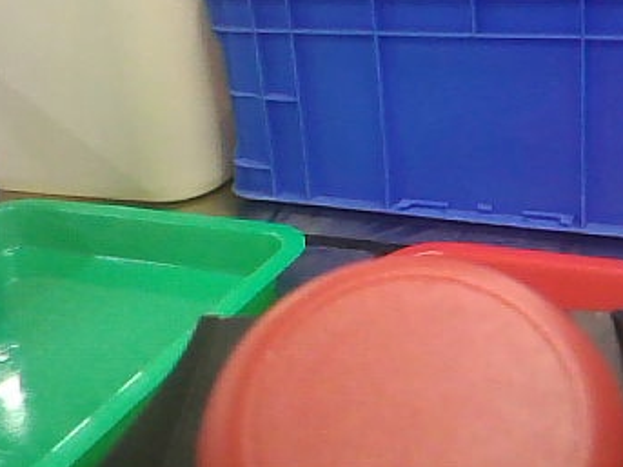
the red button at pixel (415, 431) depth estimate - 7.9 centimetres.
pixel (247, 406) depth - 8.3 centimetres.
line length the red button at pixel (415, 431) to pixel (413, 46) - 51.4 centimetres.
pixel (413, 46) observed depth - 57.1 centimetres.
